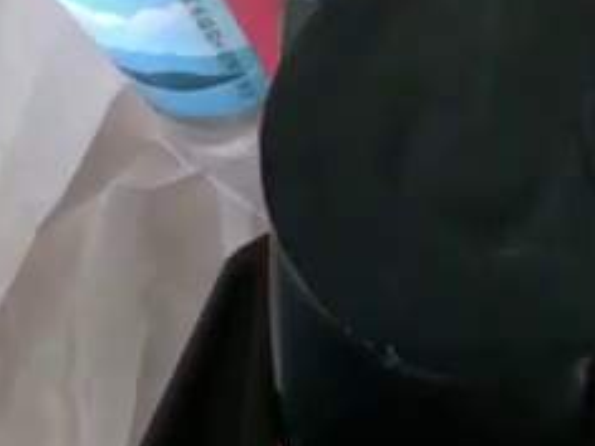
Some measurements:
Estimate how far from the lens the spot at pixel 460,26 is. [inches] Looks like 2.7 inches.
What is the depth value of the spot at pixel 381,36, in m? It's about 0.070 meters away.
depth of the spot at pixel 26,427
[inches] 8.8 inches or so.
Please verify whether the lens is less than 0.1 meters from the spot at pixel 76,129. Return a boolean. false
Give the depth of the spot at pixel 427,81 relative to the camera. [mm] About 68 millimeters from the camera.
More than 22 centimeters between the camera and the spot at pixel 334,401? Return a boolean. false
